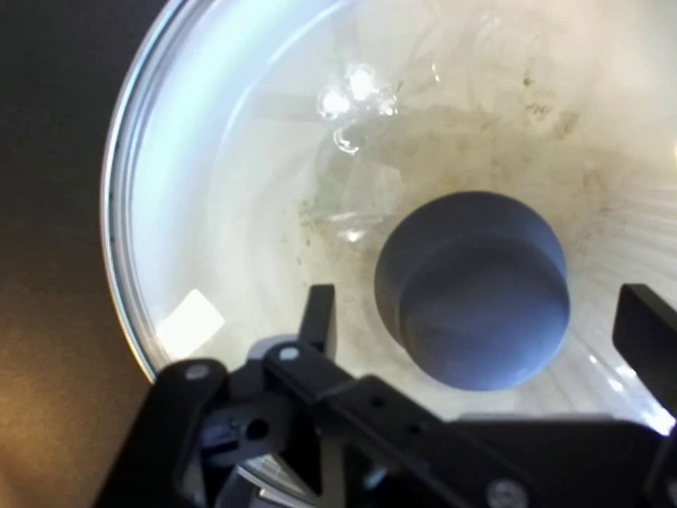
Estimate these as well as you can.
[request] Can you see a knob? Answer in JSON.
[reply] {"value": true}
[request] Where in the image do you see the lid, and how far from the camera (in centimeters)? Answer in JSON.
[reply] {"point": [462, 141], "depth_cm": 25.4}
